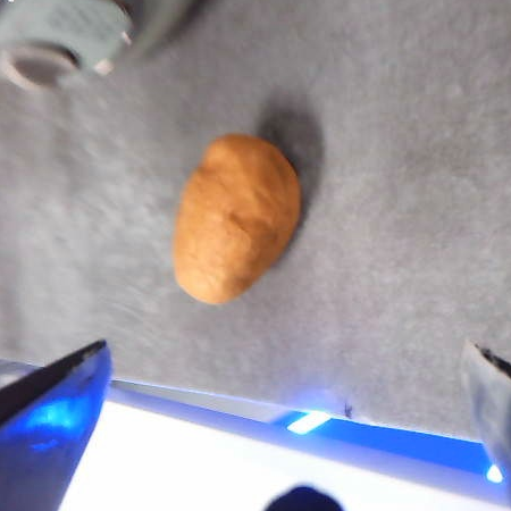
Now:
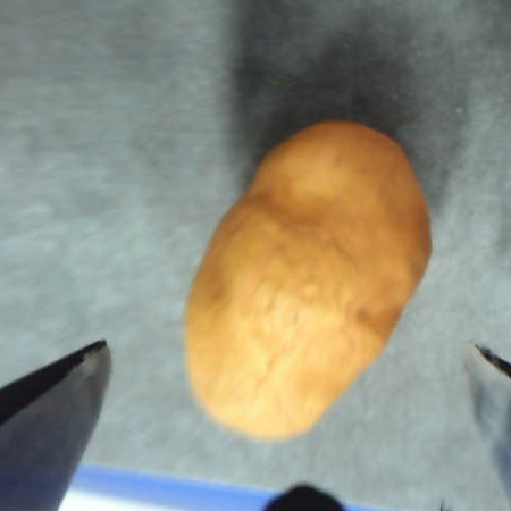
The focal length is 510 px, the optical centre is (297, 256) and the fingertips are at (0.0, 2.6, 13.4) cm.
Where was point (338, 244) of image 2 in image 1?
[221, 182]
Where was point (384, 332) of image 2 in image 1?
[249, 230]
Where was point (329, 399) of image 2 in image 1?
[228, 271]
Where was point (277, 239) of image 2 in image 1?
[198, 181]
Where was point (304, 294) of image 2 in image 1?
[205, 205]
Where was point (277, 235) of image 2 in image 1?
[198, 180]
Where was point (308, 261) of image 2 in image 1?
[208, 190]
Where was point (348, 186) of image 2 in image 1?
[226, 156]
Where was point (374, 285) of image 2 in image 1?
[236, 200]
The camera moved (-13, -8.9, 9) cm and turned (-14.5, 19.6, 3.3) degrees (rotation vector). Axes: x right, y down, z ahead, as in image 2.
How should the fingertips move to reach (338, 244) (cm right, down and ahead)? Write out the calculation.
Same point in image 1: (221, 182)
Lens distortion: small
Corrected for the turn = (221, 182) rotated by (14.5, -19.6, -3.3) degrees = (0, 33)
Disparity in x = 0 − 338 = -338 px
Pixels from centre = 0 − 297 = -297 px
Depth = (focal length × move right − pixels from centre × move ahead) ÷ disparity = (510 × (-13) − (-297) × 9) ÷ (-338) = (-6630 − (-2673)) ÷ (-338) = -3957 ÷ (-338) = 11.7 cm
Right of the camera = (x − centre x) × depth ÷ focal length = (338 − 297) × 11.7 ÷ 510 = 0.9 cm
Down from the camera = (y − centre y) × depth ÷ focal length = (244 − 256) × 11.7 ÷ 510 = -0.3 cm
Offset = (right, down, depth) − fingertips = (0.9, -0.3, 11.7) − (0.0, 2.6, 13.4) = (0.9, -2.9, -1.7) cm
If I closed now, would that point be between the fingertips? no
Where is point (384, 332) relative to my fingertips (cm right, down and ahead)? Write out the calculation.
Same point in image 1: (249, 230)
Lens distortion: small
Corrected for the turn = (249, 230) rotated by (14.5, -19.6, -3.3) degrees = (45, 94)
Disparity in x = 45 − 384 = -339 px
Pixels from centre = 45 − 297 = -252 px
Depth = (focal length × move right − pixels from centre × move ahead) ÷ disparity = (510 × (-13) − (-252) × 9) ÷ (-339) = (-6630 − (-2268)) ÷ (-339) = -4362 ÷ (-339) = 12.9 cm
Right of the camera = (x − centre x) × depth ÷ focal length = (384 − 297) × 12.9 ÷ 510 = 2.2 cm
Down from the camera = (y − centre y) × depth ÷ focal length = (332 − 256) × 12.9 ÷ 510 = 1.9 cm
Offset = (right, down, depth) − fingertips = (2.2, 1.9, 12.9) − (0.0, 2.6, 13.4) = (2.2, -0.7, -0.5) cm
If I closed now, would that point be between the fingertips? maybe
